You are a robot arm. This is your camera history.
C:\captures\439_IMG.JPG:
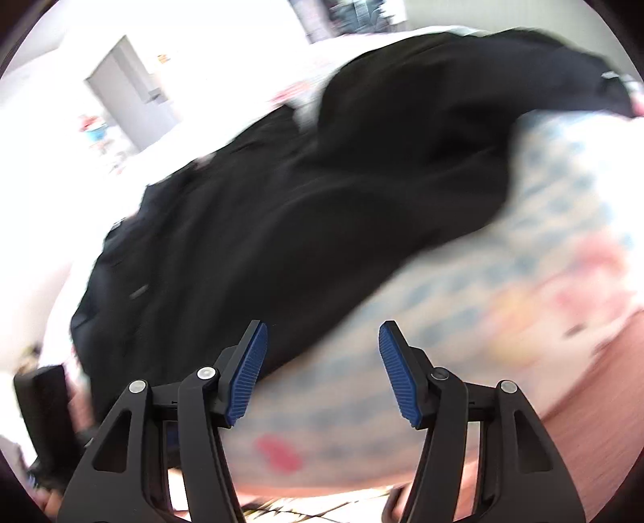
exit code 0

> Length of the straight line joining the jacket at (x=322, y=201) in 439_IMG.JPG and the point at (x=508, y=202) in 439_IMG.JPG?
165mm
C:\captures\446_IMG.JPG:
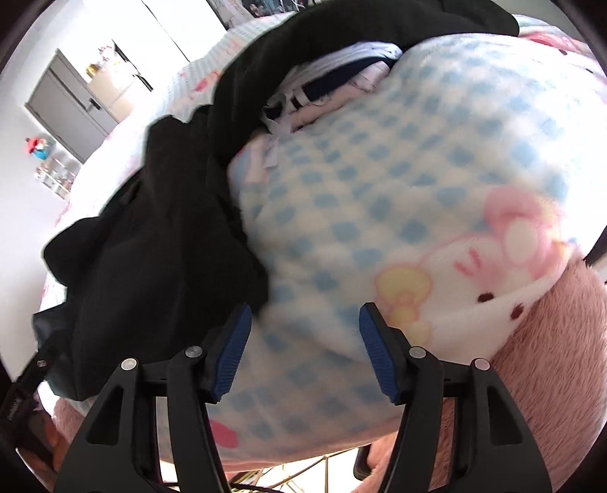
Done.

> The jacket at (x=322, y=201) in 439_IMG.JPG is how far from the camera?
201mm
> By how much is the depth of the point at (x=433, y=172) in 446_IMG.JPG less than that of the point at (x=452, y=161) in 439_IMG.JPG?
49mm
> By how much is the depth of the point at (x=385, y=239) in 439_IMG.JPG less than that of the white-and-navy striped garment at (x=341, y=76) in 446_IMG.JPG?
45mm
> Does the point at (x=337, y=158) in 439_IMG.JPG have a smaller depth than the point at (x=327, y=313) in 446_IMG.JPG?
nope
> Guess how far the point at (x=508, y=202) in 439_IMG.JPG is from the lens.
163mm
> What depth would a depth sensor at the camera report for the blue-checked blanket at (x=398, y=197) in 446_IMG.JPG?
147mm
